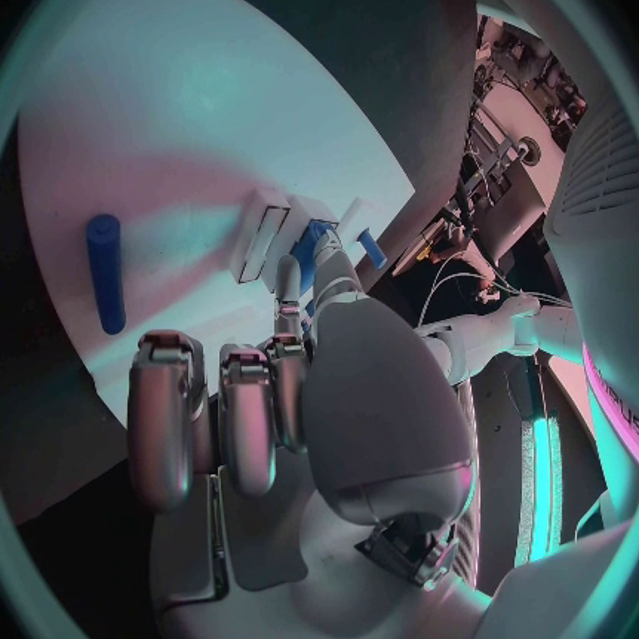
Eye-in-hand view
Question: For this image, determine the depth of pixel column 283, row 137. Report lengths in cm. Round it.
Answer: 9 centimetres

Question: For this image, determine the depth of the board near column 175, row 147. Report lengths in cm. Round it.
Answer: 6 centimetres

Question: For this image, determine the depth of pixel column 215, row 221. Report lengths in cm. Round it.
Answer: 10 centimetres

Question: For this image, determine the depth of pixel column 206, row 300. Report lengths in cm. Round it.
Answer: 14 centimetres

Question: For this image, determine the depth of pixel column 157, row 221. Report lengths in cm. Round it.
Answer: 7 centimetres

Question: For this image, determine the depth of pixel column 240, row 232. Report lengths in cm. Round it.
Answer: 12 centimetres

